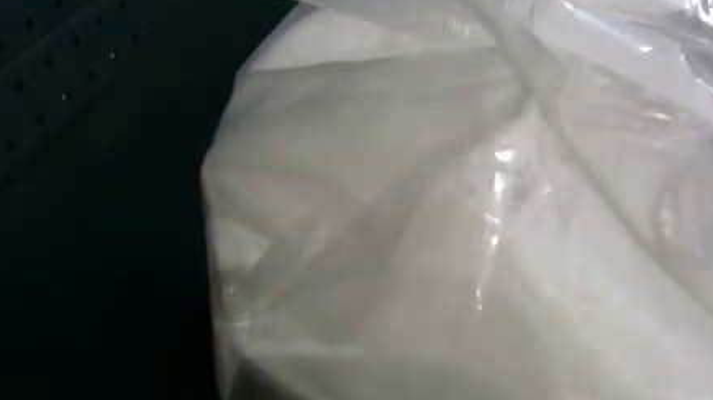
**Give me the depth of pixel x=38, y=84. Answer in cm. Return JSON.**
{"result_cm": 36}

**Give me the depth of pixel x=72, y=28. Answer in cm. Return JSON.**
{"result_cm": 38}

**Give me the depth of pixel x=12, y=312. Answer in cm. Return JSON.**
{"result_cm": 27}

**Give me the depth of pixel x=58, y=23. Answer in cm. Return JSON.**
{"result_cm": 37}

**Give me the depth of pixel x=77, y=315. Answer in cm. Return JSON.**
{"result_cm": 27}

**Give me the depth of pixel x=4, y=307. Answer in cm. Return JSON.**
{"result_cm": 28}

